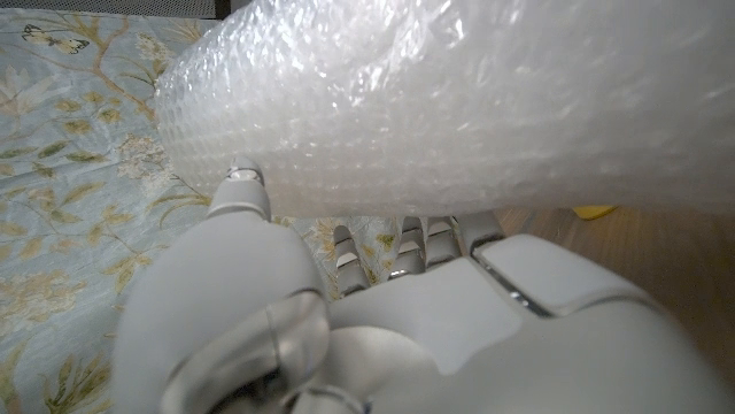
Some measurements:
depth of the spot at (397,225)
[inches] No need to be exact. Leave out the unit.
26
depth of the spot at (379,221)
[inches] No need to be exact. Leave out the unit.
26
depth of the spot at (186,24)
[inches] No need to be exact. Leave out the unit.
26
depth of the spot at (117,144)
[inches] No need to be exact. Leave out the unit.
18
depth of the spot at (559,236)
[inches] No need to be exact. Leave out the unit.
12
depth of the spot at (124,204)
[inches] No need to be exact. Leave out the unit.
16
